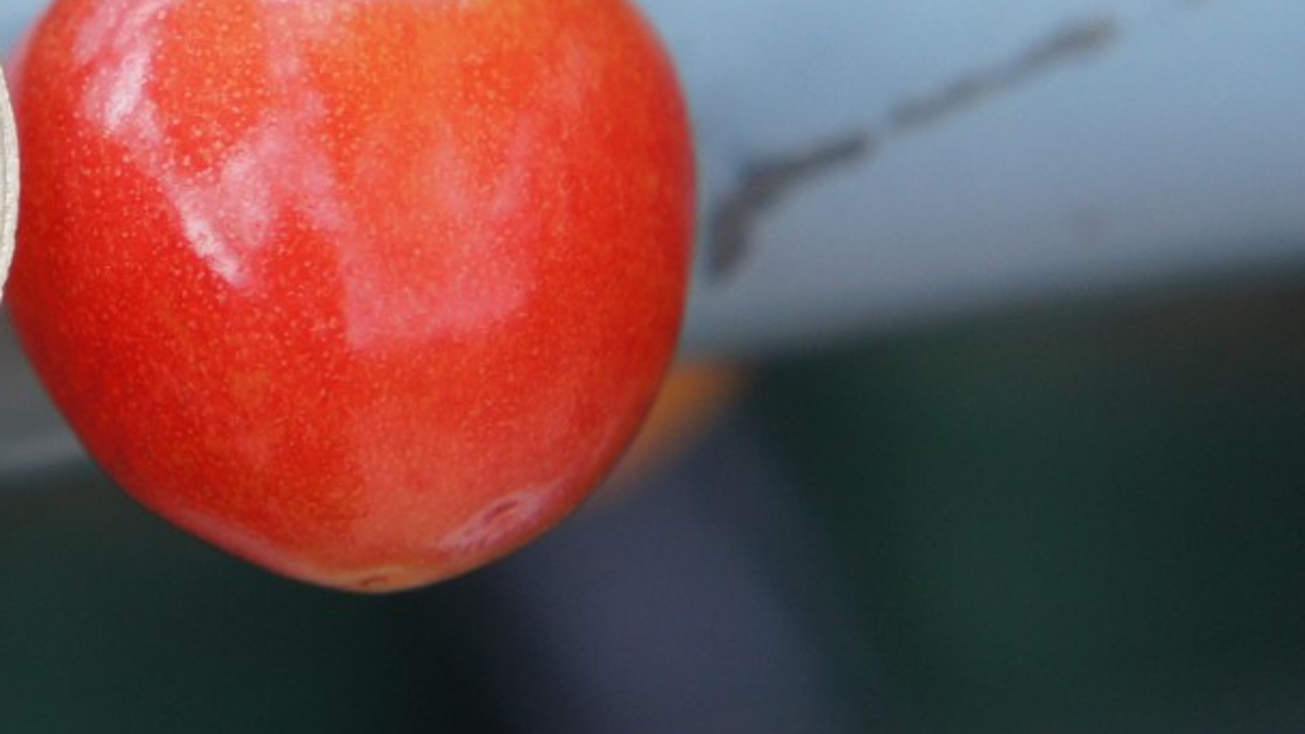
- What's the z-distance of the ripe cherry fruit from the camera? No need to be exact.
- Its depth is about 10 centimetres.
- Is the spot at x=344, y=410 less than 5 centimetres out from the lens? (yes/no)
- No.
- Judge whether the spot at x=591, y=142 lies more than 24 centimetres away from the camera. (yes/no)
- No.
